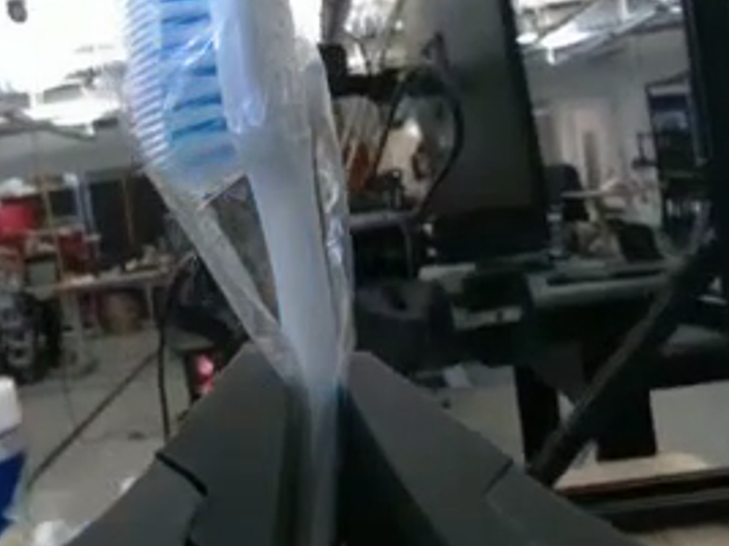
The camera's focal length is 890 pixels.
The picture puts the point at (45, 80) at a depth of 14.8 feet.
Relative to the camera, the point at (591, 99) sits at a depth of 14.1 feet.
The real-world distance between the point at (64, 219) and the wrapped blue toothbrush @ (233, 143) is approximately 15.1 feet.
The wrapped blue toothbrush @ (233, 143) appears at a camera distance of 0.3 feet.
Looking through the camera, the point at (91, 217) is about 14.6 feet away.
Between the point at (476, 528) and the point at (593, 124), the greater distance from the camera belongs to the point at (593, 124).
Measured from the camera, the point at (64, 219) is 14.5 feet away.
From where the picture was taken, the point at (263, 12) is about 0.3 feet away.
